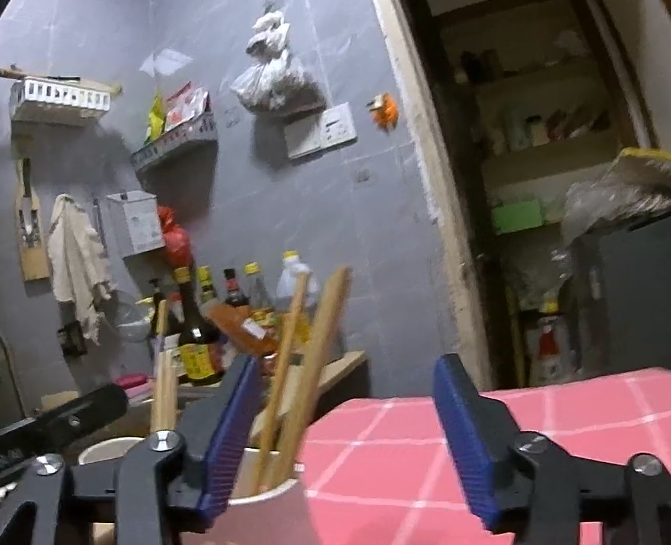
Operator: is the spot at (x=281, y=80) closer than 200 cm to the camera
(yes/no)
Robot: Yes
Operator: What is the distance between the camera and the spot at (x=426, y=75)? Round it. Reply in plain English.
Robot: The z-distance from the camera to the spot at (x=426, y=75) is 85 cm.
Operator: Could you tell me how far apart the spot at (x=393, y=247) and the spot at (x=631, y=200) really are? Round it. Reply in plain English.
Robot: Between the spot at (x=393, y=247) and the spot at (x=631, y=200), the distance is 80 cm.
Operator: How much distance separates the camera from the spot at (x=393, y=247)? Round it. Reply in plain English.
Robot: The camera is separated from the spot at (x=393, y=247) by 87 cm.
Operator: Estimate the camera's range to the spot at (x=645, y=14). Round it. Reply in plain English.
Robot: From where the picture was taken, the spot at (x=645, y=14) is about 96 cm away.
